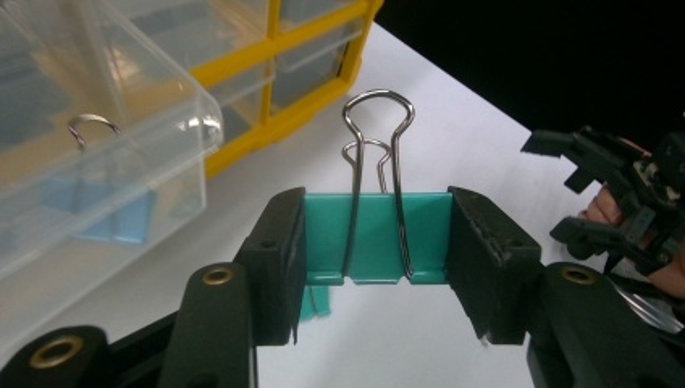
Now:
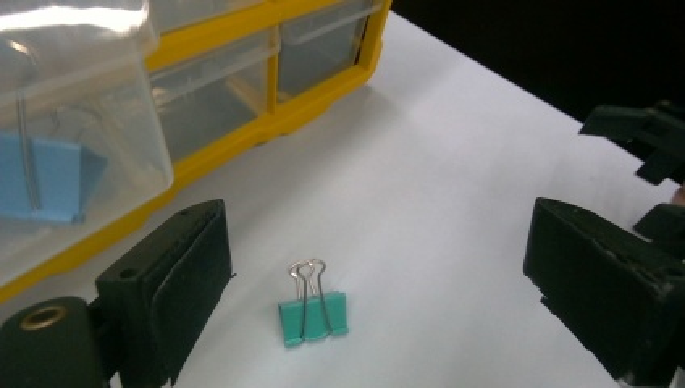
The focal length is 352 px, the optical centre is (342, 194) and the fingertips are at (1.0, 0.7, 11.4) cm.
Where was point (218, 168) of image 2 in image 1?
[217, 174]
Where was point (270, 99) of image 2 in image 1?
[264, 112]
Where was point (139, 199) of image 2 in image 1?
[182, 220]
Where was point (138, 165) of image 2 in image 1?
[183, 199]
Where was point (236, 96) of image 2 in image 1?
[235, 112]
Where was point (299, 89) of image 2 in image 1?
[288, 101]
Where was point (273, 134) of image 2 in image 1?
[265, 143]
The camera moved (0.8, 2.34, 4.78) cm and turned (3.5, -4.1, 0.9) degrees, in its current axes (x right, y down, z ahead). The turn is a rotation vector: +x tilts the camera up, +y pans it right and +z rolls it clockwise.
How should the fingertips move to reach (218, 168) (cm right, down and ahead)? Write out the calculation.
Match in image 1: (217, 174)
Lens distortion: small
Without the rotation = (217, 174) rotated by (-3.5, 4.1, -0.9) degrees = (245, 197)
Parallax in y = 197 - 168 = 29 px
Pixels from centre = 197 - 194 = 3 px
Depth = (focal length × move down - pixels from centre × move ahead) / parallax = (352 × 2.34 - 3 × 4.78) / 29 = (823.68 - 14.34) / 29 = 809.34 / 29 = 27.9 cm
Right of the camera = (x - centre x) × depth / focal length = (218 - 342) × 27.9 / 352 = -9.8 cm
Down from the camera = (y - centre y) × depth / focal length = (168 - 194) × 27.9 / 352 = -2.1 cm
From the fingertips = (right, down, depth) - fingertips = (-9.8, -2.1, 27.9) - (1.0, 0.7, 11.4) = (-10.8, -2.8, 16.5) cm
Would closing now pinch that exact spot? no
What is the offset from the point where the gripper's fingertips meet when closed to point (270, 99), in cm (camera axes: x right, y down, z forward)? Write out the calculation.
Match in image 1: (264, 112)
Lens distortion: small
Without the rotation = (264, 112) rotated by (-3.5, 4.1, -0.9) degrees = (290, 136)
Parallax in y = 136 - 99 = 37 px
Pixels from centre = 136 - 194 = -58 px
Depth = (focal length × move down - pixels from centre × move ahead) / parallax = (352 × 2.34 - (-58) × 4.78) / 37 = (823.68 - (-277.24)) / 37 = 1100.92 / 37 = 29.8 cm
Right of the camera = (x - centre x) × depth / focal length = (270 - 342) × 29.8 / 352 = -6.1 cm
Down from the camera = (y - centre y) × depth / focal length = (99 - 194) × 29.8 / 352 = -8.0 cm
From the fingertips = (right, down, depth) - fingertips = (-6.1, -8.0, 29.8) - (1.0, 0.7, 11.4) = (-7.1, -8.7, 18.4) cm
Would closing now pinch that exact spot? no
